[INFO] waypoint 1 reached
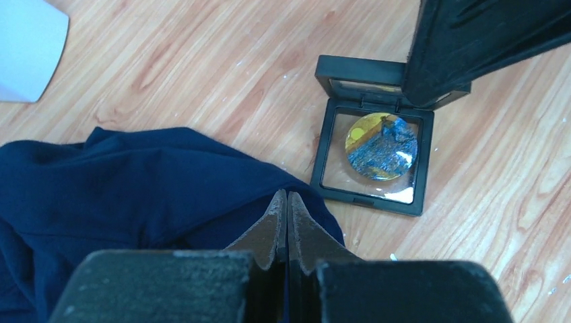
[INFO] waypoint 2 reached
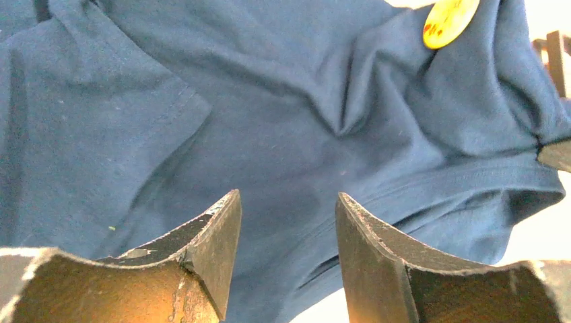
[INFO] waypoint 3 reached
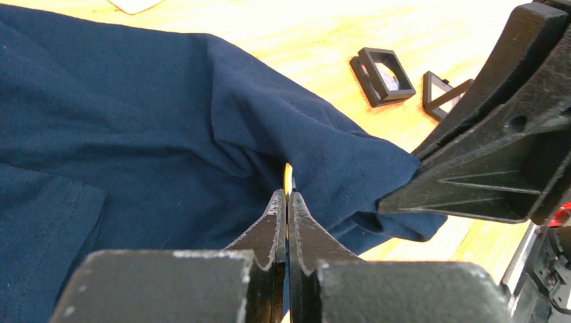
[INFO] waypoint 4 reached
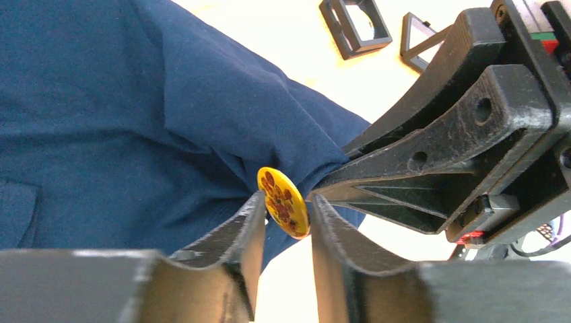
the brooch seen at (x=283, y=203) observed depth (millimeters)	151
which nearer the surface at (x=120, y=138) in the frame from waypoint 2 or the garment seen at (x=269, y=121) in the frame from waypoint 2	surface at (x=120, y=138) in the frame from waypoint 2
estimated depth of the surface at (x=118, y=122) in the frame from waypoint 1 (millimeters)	238
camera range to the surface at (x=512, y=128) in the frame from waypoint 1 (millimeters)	184
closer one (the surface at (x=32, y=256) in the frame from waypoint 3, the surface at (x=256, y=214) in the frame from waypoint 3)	surface at (x=32, y=256) in the frame from waypoint 3
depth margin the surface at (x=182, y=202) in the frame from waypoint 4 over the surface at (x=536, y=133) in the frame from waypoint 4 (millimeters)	121
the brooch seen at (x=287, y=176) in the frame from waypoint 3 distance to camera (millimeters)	159
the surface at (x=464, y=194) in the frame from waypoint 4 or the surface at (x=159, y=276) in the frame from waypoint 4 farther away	surface at (x=464, y=194) in the frame from waypoint 4
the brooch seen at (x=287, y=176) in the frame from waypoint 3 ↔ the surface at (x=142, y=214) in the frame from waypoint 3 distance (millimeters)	109
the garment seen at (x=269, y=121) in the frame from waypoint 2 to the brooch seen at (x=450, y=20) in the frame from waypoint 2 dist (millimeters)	146
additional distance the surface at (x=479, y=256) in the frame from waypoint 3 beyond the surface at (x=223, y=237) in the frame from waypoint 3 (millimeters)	140
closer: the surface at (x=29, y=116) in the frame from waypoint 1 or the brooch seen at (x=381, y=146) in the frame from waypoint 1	brooch seen at (x=381, y=146) in the frame from waypoint 1
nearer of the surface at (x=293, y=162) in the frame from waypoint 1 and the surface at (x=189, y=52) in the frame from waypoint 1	surface at (x=293, y=162) in the frame from waypoint 1
